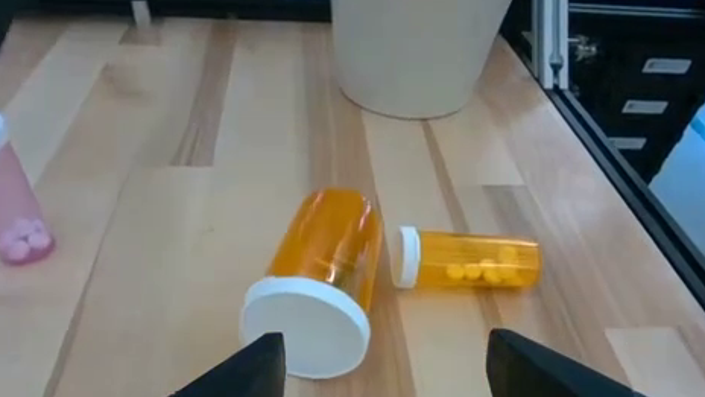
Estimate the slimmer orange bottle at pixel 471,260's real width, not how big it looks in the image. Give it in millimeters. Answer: That'd be about 24 millimeters.
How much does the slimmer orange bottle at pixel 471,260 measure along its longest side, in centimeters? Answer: Approximately 6.4 centimeters.
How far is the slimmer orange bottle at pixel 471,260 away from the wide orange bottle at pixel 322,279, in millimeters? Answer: Estimated: 77 millimeters.
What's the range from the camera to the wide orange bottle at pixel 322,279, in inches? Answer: Around 6.6 inches.
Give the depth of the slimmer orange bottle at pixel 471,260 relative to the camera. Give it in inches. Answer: Estimated at 8.3 inches.
